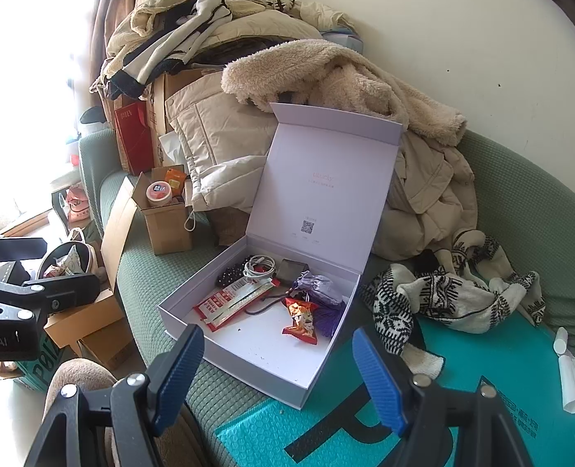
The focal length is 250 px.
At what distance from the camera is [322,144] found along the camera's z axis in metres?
0.431

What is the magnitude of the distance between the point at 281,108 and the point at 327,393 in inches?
17.94

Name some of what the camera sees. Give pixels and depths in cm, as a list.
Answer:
- snack packet (300, 321): 33.6 cm

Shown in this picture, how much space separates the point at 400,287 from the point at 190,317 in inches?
13.17

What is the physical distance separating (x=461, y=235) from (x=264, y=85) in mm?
529

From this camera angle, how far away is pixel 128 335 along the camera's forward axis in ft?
1.833

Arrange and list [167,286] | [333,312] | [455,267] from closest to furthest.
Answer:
[333,312]
[167,286]
[455,267]

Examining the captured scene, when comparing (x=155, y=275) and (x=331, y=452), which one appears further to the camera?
(x=155, y=275)

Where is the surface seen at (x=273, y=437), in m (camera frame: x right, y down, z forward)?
(-0.014, 0.231, 0.219)

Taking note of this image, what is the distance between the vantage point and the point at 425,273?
473 millimetres

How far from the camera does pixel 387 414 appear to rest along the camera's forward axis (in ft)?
0.219

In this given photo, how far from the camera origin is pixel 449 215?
509 millimetres

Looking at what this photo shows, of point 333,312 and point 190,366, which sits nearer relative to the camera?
point 190,366

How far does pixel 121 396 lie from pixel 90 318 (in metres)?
0.646

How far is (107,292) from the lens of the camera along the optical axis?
51.8 centimetres

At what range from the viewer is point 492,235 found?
0.524 meters

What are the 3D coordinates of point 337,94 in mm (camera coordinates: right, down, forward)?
(103, -286, 454)

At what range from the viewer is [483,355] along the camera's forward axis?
0.315 m
